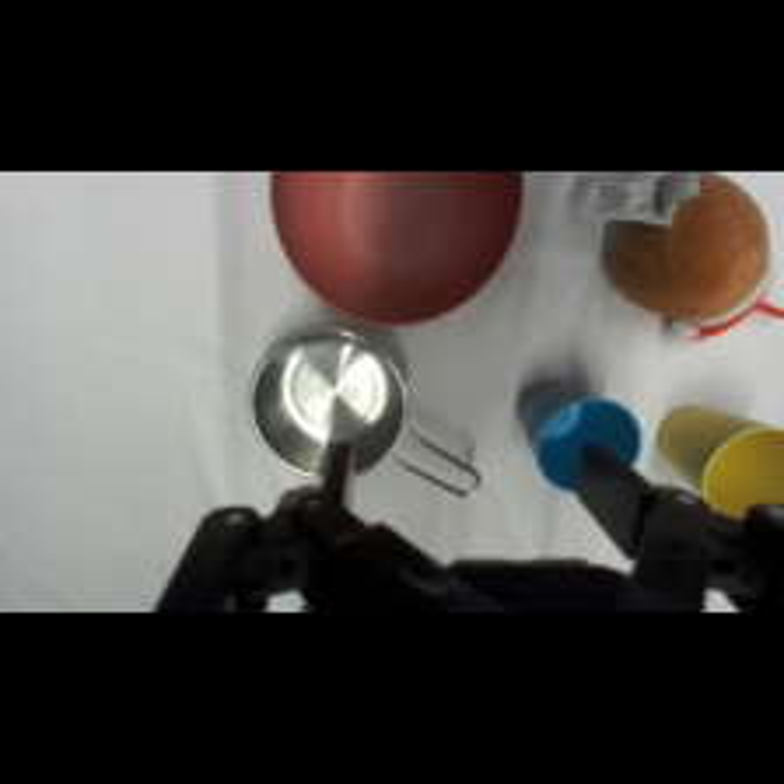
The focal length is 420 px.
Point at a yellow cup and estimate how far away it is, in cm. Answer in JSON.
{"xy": [736, 463], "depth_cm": 38.0}
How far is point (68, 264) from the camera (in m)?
0.37
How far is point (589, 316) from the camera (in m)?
0.38
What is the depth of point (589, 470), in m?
0.14
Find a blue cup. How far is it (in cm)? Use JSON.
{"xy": [551, 418], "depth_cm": 32.7}
